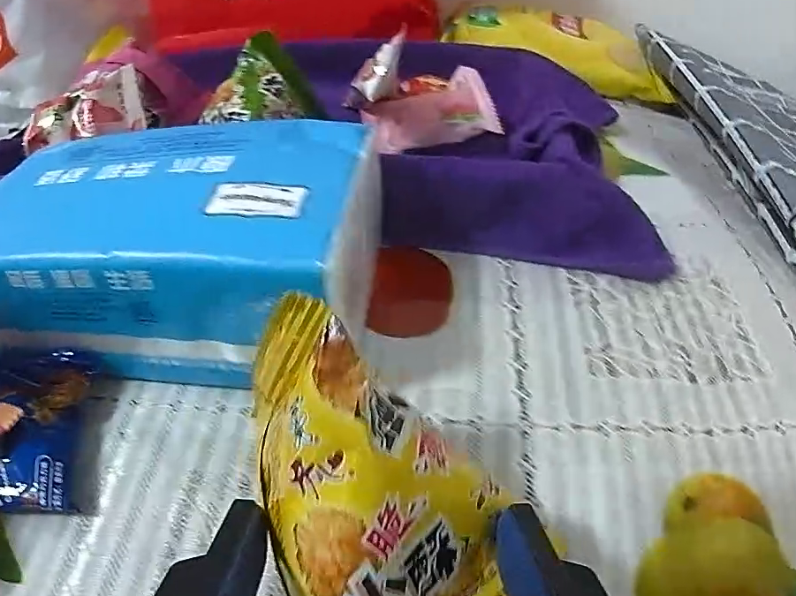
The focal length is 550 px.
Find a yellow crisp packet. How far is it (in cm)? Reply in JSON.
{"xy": [381, 522], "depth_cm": 10.2}
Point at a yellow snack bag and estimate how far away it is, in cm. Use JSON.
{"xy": [602, 56], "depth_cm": 33.9}
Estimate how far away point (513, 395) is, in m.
0.17
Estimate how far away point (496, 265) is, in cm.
20.8
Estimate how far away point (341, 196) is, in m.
0.14
